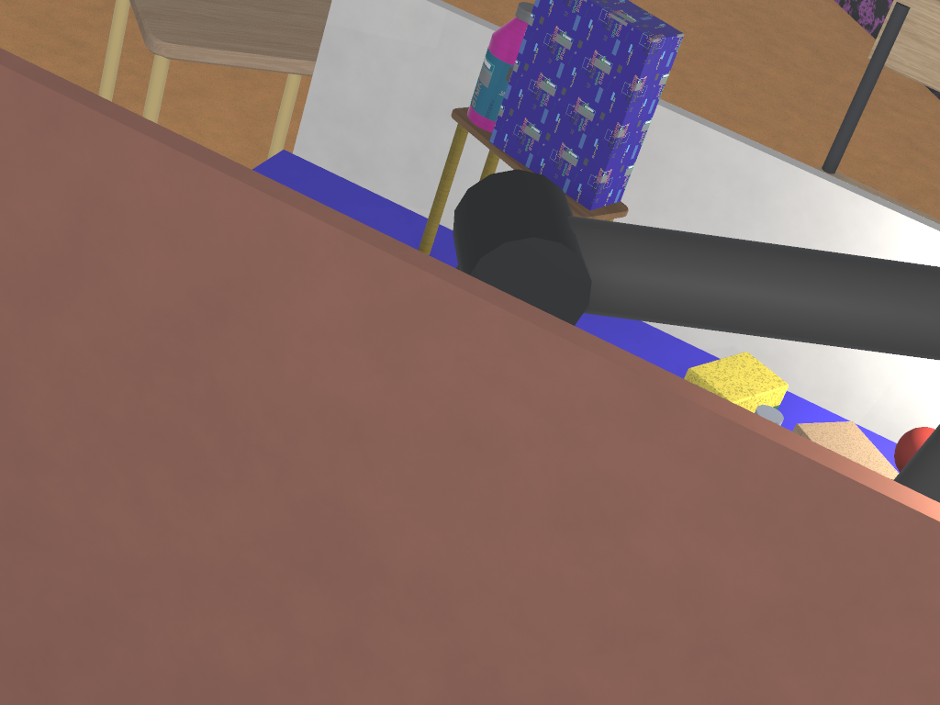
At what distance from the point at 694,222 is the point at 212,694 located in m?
1.044

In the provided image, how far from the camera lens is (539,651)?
115.6 cm

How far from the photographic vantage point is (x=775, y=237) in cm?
208.8

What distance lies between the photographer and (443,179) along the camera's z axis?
2061 mm

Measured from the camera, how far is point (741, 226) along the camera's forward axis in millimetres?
2099

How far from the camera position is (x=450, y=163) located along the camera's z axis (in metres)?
2.048

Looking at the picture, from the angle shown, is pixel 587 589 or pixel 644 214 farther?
pixel 644 214

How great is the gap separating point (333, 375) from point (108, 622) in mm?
330

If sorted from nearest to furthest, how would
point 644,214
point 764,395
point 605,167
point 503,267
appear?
1. point 503,267
2. point 605,167
3. point 764,395
4. point 644,214

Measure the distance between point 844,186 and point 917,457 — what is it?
556 millimetres

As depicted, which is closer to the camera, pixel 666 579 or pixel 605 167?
pixel 666 579

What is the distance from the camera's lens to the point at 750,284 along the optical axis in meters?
1.408

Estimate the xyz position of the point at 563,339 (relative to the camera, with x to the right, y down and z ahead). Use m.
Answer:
(0.058, -0.008, 1.047)

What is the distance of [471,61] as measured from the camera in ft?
7.062

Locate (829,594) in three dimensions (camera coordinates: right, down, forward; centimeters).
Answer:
(22.3, 15.0, 104.7)

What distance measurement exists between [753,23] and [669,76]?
0.721 meters

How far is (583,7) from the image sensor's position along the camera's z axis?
185.0cm
